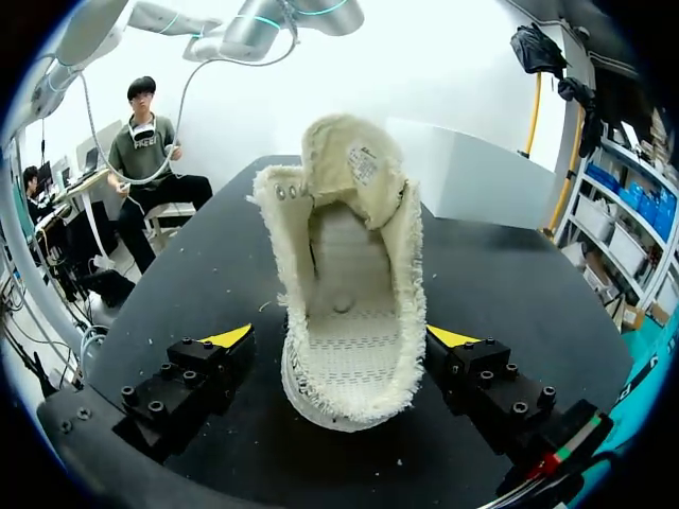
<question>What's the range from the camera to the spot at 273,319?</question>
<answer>0.155 metres.</answer>
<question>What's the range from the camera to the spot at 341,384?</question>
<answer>0.110 metres.</answer>
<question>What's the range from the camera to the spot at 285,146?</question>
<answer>1.360 metres.</answer>
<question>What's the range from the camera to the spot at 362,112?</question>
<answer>1.241 metres.</answer>
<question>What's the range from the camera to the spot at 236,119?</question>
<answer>1.197 metres.</answer>
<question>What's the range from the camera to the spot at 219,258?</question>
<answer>0.208 metres.</answer>
